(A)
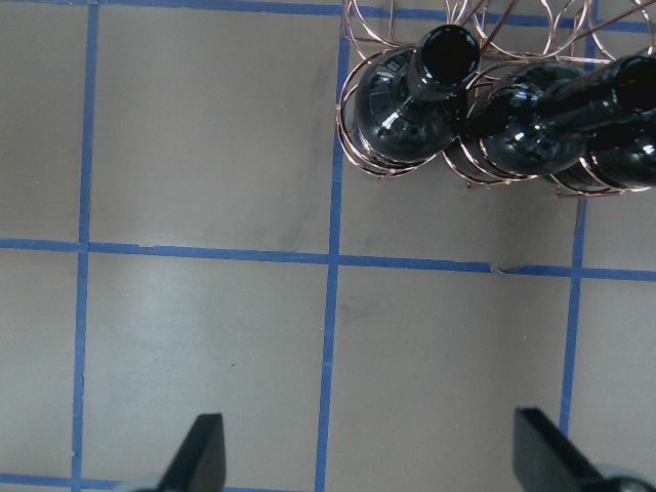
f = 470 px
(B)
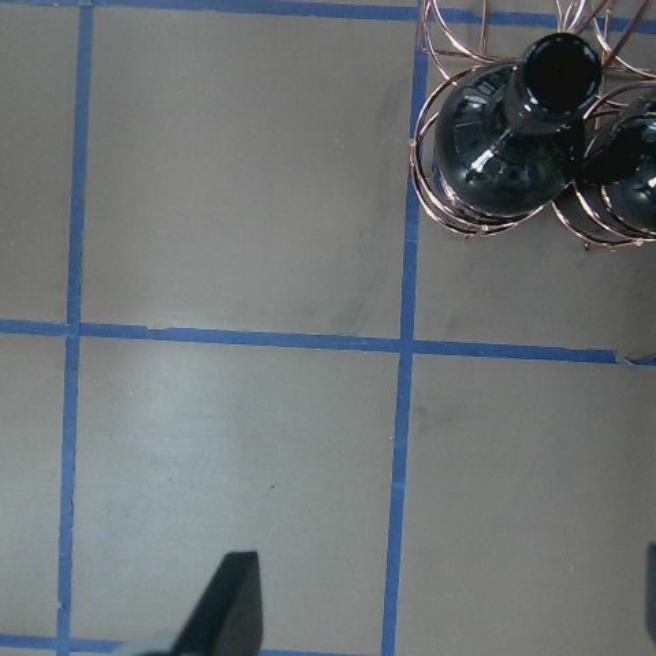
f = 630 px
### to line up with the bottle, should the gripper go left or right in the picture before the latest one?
Right.

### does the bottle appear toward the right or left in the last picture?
Right.

